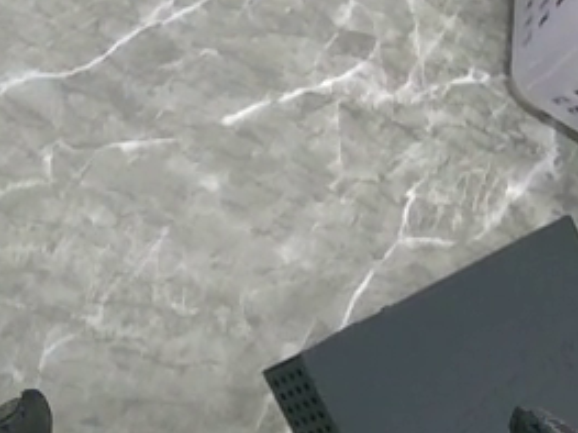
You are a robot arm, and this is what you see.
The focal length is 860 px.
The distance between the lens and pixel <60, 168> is 0.278 meters.
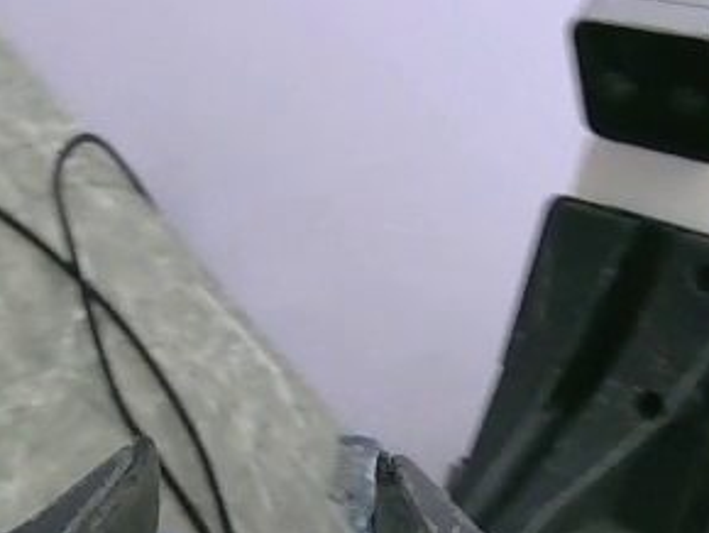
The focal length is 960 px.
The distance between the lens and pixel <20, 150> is 0.717 meters.
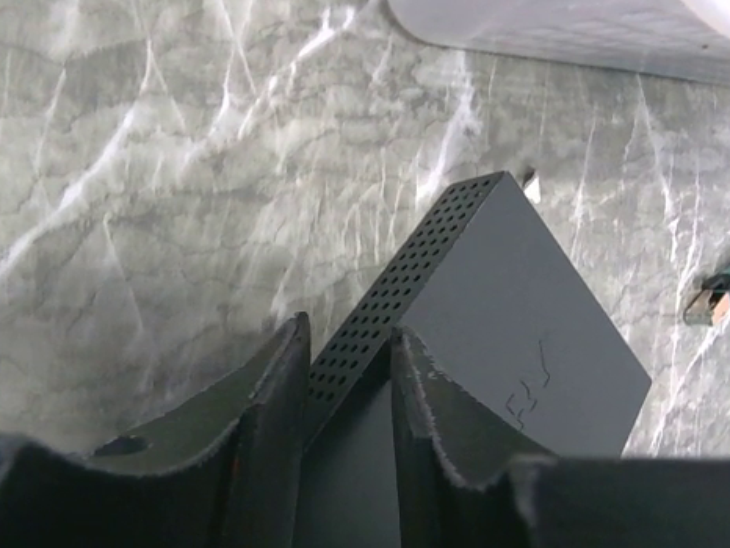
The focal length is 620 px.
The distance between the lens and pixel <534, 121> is 0.228 meters.
